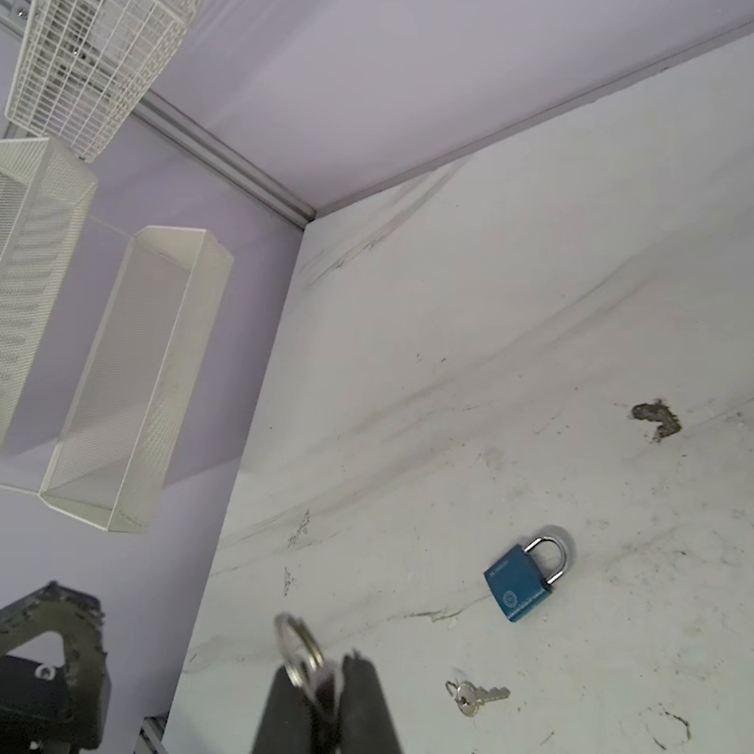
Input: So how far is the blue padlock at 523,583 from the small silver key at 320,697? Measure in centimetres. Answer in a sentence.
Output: The distance is about 32.7 cm.
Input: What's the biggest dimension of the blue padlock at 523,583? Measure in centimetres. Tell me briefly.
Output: 6.2 cm, roughly.
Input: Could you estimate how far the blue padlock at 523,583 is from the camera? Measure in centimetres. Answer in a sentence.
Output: Its depth is about 36.9 cm.
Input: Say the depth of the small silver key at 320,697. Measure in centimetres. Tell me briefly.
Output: Looks like 8.5 cm.
